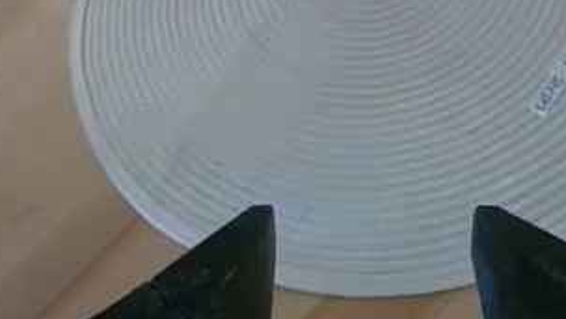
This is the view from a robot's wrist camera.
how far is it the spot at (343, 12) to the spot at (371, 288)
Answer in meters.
approx. 0.149m
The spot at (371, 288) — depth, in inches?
approx. 10.6in
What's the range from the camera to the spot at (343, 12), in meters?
approx. 0.326m
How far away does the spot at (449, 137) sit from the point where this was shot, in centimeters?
approx. 28.3cm
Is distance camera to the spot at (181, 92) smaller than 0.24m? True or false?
false
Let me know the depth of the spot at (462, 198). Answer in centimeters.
approx. 27.1cm
